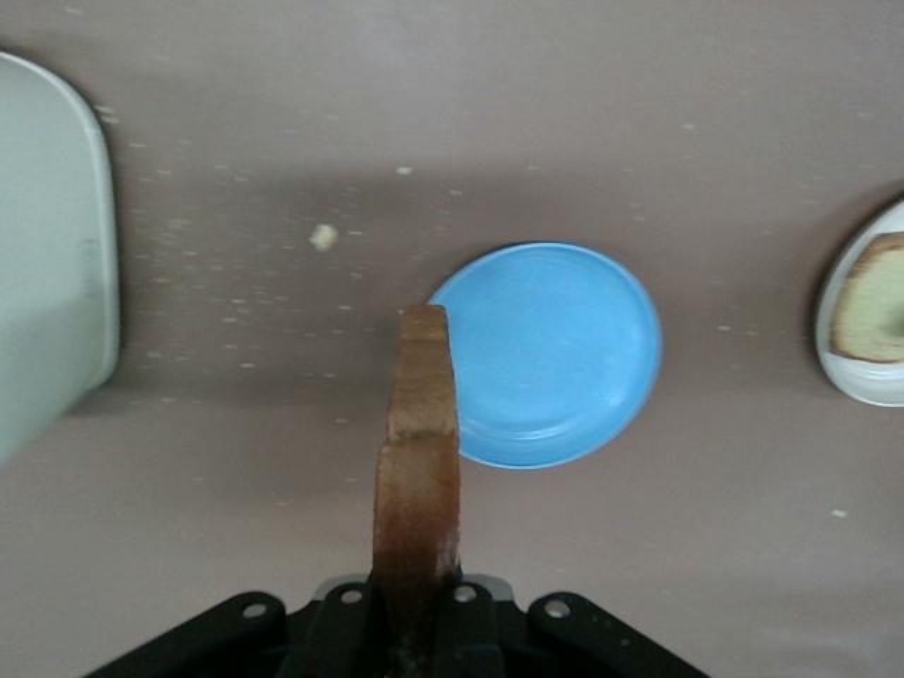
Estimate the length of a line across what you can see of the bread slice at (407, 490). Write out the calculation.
Physical size: about 1.8 cm
Edge pixels: (375, 489), (460, 492)
Size in the image = sqrt((460 - 375)^2 + (492 - 489)^2) = 85 px
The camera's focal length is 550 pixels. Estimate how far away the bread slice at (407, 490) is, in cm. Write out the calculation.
Distance from the camera = focal length * physical size / size in the image = 550 * 1.8 / 85 = 11.6 cm
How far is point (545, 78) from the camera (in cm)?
36.6
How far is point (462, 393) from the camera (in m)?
0.455
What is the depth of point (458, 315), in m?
0.425
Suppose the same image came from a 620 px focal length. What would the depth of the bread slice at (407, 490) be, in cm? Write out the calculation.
Distance from the camera = focal length * physical size / size in the image = 620 * 1.8 / 85 = 13.1 cm
